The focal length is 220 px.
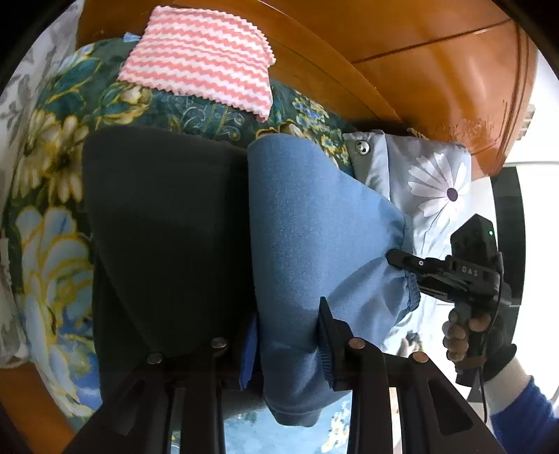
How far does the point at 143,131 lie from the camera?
8.2 centimetres

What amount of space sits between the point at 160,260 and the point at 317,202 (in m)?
0.087

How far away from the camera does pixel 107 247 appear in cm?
7.5

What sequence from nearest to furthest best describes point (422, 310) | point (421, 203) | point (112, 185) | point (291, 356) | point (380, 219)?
point (112, 185)
point (291, 356)
point (380, 219)
point (421, 203)
point (422, 310)

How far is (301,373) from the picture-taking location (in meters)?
0.107

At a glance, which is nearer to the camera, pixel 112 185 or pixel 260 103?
pixel 112 185

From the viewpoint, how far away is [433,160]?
1.260 feet

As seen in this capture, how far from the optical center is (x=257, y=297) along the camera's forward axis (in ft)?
0.371

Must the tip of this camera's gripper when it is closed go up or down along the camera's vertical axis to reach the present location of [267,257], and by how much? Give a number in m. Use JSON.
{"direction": "up", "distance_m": 0.027}

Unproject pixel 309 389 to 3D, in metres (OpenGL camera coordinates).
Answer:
(0.017, -0.091, -0.111)

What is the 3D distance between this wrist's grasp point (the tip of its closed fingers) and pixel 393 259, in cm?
15.4

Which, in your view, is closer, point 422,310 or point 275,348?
point 275,348

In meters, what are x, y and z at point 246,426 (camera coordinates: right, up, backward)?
(-0.056, -0.284, -0.239)

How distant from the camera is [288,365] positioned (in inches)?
4.16

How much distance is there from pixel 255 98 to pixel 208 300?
0.850 feet

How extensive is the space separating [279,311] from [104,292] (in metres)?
0.089

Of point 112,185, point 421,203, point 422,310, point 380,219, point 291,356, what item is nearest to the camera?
point 112,185

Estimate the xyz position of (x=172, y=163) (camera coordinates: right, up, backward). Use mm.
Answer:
(-56, 41, -95)

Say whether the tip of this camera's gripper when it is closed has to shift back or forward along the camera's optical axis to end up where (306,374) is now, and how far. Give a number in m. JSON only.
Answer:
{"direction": "back", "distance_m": 0.022}

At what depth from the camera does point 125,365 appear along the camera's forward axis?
75mm

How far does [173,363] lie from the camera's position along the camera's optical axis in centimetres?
6.6

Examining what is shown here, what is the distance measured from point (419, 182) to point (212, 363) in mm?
523

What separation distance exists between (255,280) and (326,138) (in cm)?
37.9

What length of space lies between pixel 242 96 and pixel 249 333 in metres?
0.272

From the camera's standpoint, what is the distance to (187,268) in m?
0.101

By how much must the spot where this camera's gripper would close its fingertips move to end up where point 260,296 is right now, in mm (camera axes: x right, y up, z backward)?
(-11, 6, 19)

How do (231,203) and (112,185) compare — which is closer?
(112,185)
